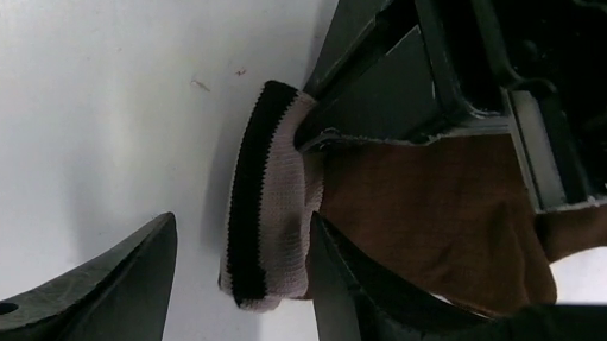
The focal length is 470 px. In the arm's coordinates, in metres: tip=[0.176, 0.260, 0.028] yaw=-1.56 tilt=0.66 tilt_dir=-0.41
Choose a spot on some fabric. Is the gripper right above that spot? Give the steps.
Fabric: pixel (276, 194)
Going straight down, the gripper lands at: (241, 226)
Error right in the image ≈ 0.009 m
Error up in the image ≈ 0.012 m
Image right, in the arm's axes = (cos(yaw), sin(yaw)) = (cos(-1.56), sin(-1.56)) = (0.011, -1.000)
Image up, in the arm's axes = (-sin(yaw), cos(yaw)) = (1.000, 0.011)
Move = error right × image right + error up × image up = 0.009 × (0.011, -1.000) + 0.012 × (1.000, 0.011) = (0.012, -0.009) m
Goal = tip + move = (0.176, 0.260) + (0.012, -0.009) = (0.188, 0.251) m
Distance to move = √(0.012² + (-0.009)²) = 0.015 m
Lined up (within 0.02 m)? 0.015 < 0.02, so yes
